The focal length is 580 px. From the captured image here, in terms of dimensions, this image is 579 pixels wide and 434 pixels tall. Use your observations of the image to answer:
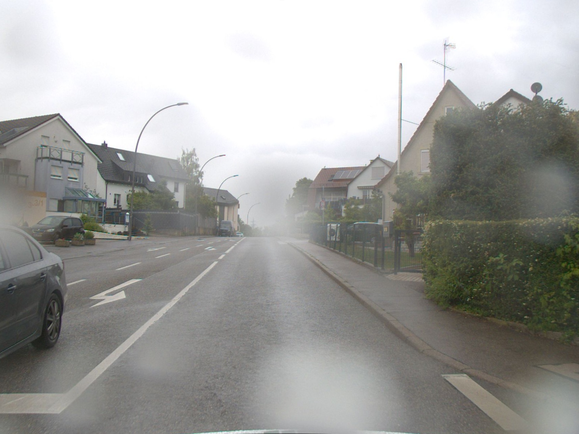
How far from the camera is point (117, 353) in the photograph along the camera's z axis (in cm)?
651

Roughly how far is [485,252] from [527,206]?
11.7ft

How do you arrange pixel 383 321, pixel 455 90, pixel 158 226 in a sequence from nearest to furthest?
pixel 383 321 → pixel 455 90 → pixel 158 226

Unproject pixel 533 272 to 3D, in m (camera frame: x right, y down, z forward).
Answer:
(2.87, 0.62, 6.92)

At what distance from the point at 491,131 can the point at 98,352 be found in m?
8.62

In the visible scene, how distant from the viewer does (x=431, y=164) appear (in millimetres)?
12774

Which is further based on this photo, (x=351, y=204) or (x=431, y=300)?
(x=351, y=204)

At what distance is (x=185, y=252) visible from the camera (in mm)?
26244

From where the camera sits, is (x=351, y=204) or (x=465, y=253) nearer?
(x=465, y=253)

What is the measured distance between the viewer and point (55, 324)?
6.79 m

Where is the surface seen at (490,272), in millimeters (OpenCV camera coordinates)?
(2814, 740, 8250)

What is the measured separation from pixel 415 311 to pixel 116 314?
4.63 meters

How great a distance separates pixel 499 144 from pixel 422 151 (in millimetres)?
25548

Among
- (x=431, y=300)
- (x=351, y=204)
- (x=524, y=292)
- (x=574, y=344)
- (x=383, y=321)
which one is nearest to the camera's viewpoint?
(x=574, y=344)

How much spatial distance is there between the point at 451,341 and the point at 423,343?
0.31 metres

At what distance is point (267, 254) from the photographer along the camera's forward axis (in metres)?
24.9

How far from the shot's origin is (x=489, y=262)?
27.5 ft

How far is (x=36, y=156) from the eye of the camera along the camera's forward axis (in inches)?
2081

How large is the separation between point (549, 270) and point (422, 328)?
165 cm

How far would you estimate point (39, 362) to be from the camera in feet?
20.1

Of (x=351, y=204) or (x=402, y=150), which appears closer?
(x=402, y=150)

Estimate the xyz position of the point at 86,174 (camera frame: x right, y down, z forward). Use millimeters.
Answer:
(-20205, -4052, 57857)

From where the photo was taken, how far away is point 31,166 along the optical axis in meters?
52.4
